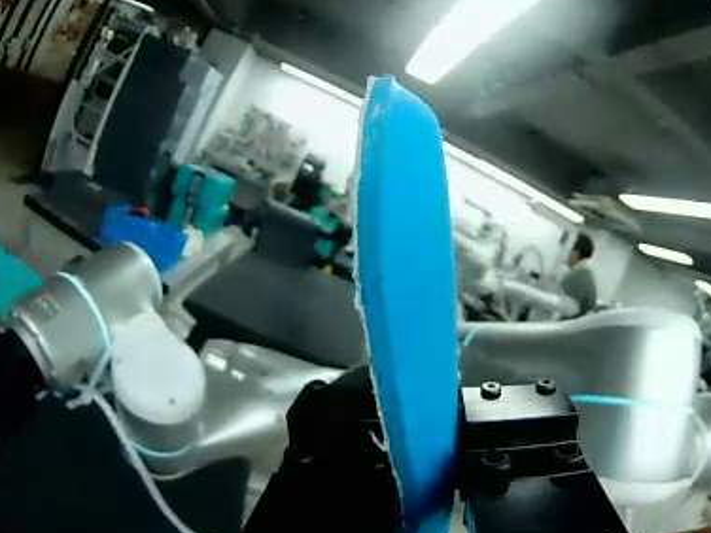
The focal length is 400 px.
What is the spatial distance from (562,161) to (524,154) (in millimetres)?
579

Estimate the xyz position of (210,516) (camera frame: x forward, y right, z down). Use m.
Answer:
(0.526, -0.250, 0.407)

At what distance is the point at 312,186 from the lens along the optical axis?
4.797 m

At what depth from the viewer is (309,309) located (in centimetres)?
182.2

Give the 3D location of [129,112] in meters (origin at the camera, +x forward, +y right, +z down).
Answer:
(1.567, -1.097, -0.654)

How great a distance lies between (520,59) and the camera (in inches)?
125.30

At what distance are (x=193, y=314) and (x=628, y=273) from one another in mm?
5601

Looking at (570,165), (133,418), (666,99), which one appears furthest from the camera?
(570,165)

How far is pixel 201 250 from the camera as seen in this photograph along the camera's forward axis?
1805 millimetres

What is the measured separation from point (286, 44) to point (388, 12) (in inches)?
76.61

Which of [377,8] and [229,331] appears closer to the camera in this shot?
[229,331]

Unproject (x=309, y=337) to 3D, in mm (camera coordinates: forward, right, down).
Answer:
(1501, -179, 269)

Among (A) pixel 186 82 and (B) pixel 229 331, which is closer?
(B) pixel 229 331

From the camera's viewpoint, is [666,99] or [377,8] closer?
[666,99]

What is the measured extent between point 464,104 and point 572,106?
58.14 inches

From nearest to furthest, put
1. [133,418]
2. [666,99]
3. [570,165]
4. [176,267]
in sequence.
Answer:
[133,418] → [176,267] → [666,99] → [570,165]

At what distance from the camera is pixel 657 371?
0.251 meters

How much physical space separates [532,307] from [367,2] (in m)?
3.570

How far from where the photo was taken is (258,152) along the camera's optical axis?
201.08 inches

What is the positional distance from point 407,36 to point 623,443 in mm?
4467

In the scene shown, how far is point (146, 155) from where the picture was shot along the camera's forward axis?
161.5 cm

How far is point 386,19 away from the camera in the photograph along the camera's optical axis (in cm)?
370.8

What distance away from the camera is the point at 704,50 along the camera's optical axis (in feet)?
4.523
